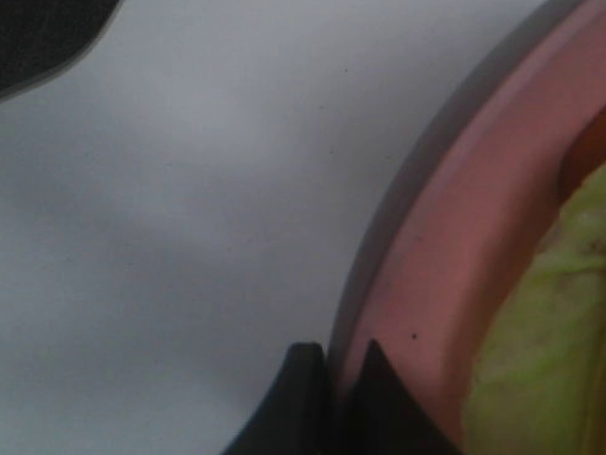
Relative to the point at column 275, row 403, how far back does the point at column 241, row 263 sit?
~14.5 centimeters.
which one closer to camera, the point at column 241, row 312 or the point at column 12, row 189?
The point at column 12, row 189.
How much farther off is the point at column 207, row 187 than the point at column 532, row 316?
~9.8 centimeters.
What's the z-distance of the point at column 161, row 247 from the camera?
~22.6 centimeters.
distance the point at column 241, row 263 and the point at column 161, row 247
~3.0 centimeters.
